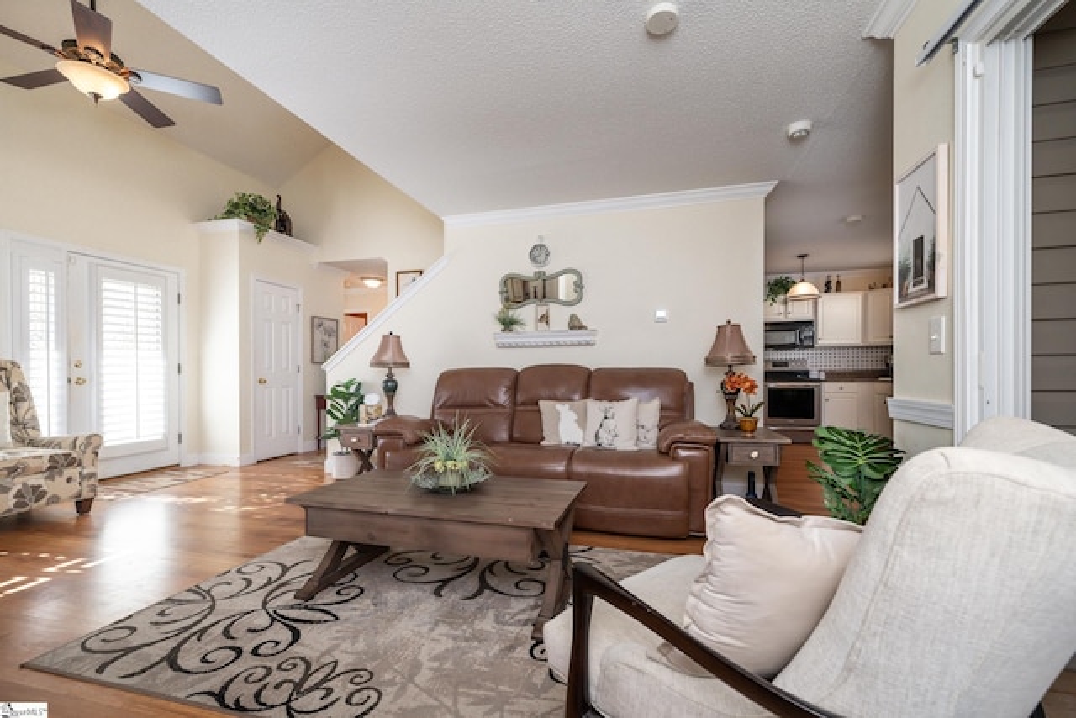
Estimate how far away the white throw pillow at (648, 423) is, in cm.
316.4
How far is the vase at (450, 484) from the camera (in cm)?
209.0
